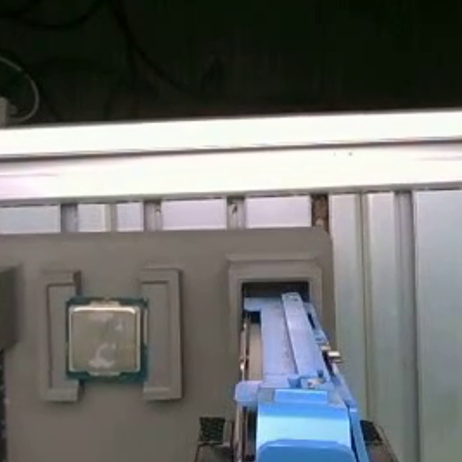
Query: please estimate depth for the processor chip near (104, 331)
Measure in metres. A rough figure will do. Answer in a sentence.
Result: The distance from the camera to the processor chip near (104, 331) is 0.31 m.
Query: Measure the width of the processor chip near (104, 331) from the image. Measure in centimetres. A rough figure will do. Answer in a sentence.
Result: Width-wise, the processor chip near (104, 331) comes in at 3 cm.
